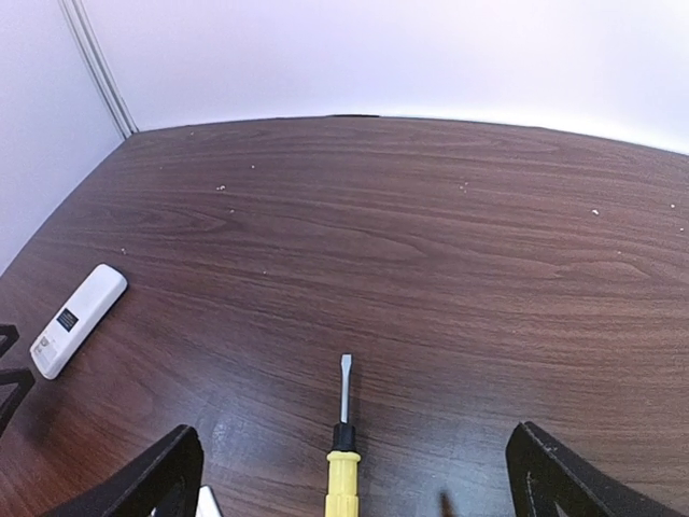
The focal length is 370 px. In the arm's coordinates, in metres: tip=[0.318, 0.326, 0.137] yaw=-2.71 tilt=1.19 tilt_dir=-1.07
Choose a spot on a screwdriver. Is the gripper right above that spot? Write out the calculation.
Screwdriver: pixel (342, 458)
Going straight down, the gripper lands at: (393, 496)
Error right in the picture ≈ -0.026 m
Error up in the picture ≈ 0.022 m
Picture right, in the arm's axes = (cos(yaw), sin(yaw)) = (cos(-2.71), sin(-2.71)) = (-0.908, -0.418)
Picture up, in the arm's axes = (-sin(yaw), cos(yaw)) = (0.418, -0.908)
Move = error right × picture right + error up × picture up = -0.026 × (-0.908, -0.418) + 0.022 × (0.418, -0.908) = (0.033, -0.009) m
Goal = tip + move = (0.318, 0.326) + (0.033, -0.009) = (0.351, 0.317) m
Length of the move = √(0.033² + (-0.009)²) = 0.034 m
Lined up (within 0.02 m)? 0.034 ≥ 0.02, so no
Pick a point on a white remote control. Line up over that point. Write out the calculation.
White remote control: pixel (103, 285)
Going straight down, the gripper lands at: (393, 496)
Error right in the picture ≈ -0.269 m
Error up in the picture ≈ 0.169 m
Picture right, in the arm's axes = (cos(yaw), sin(yaw)) = (cos(-2.71), sin(-2.71)) = (-0.908, -0.418)
Picture up, in the arm's axes = (-sin(yaw), cos(yaw)) = (0.418, -0.908)
Move = error right × picture right + error up × picture up = -0.269 × (-0.908, -0.418) + 0.169 × (0.418, -0.908) = (0.315, -0.041) m
Goal = tip + move = (0.318, 0.326) + (0.315, -0.041) = (0.633, 0.285) m
Length of the move = √(0.315² + (-0.041)²) = 0.318 m
Already lined up (within 0.02 m)? 0.318 ≥ 0.02, so no
